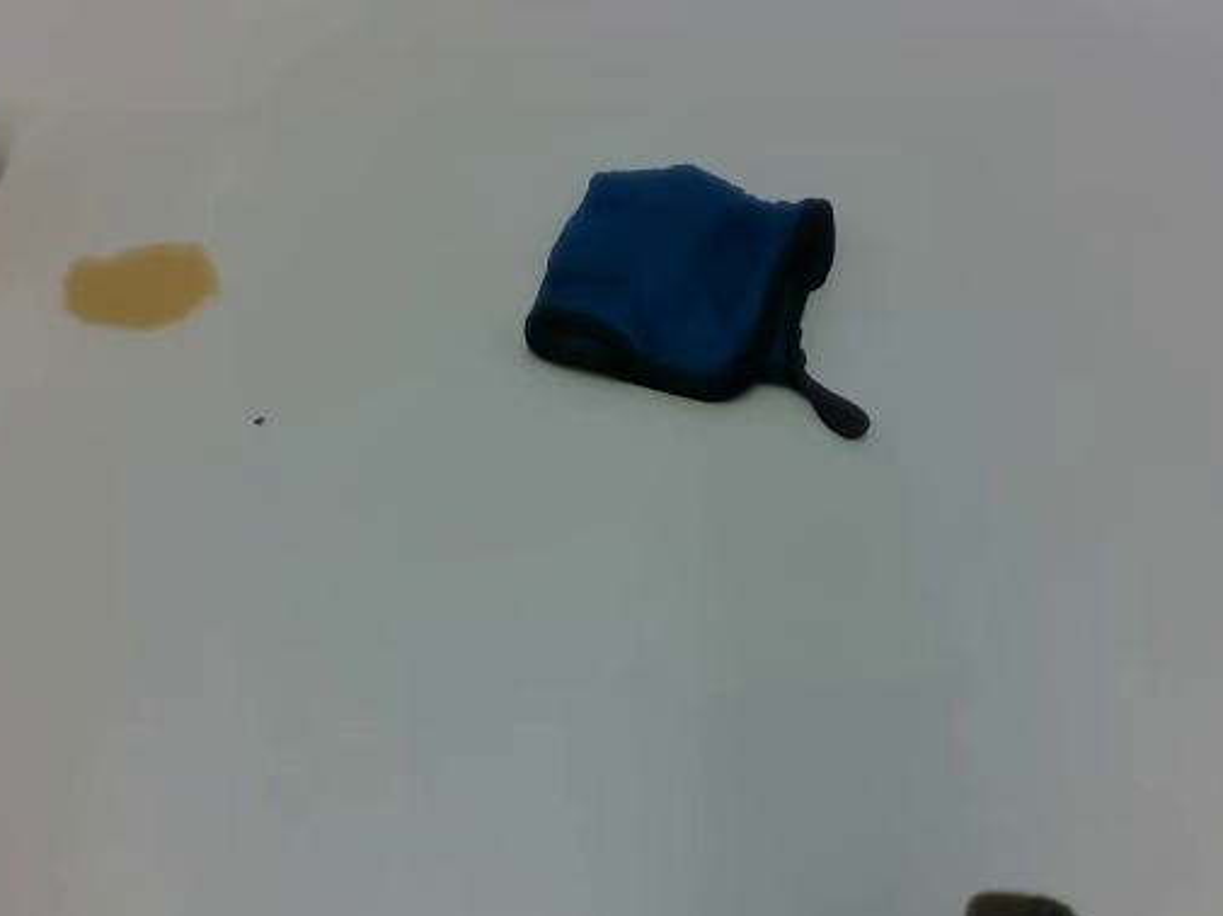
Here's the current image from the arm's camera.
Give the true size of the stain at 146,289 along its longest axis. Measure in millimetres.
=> 65 mm.
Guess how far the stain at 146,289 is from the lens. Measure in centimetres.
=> 64 cm.
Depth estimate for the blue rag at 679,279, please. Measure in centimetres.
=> 62 cm.
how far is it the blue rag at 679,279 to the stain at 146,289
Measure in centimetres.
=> 23 cm.
